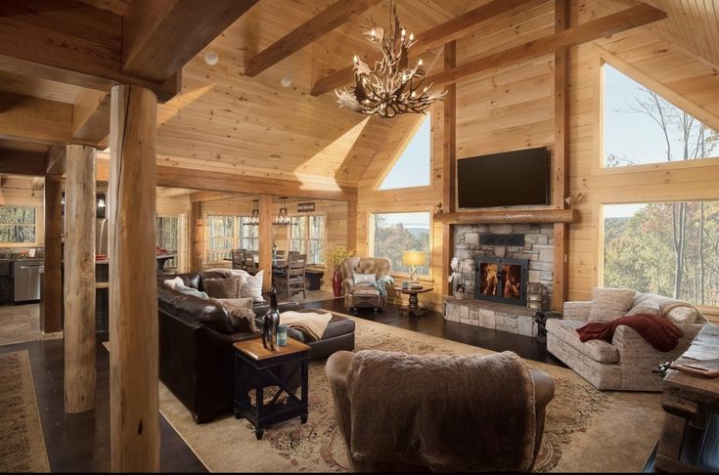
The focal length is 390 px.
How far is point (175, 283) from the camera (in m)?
4.941
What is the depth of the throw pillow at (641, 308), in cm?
399.4
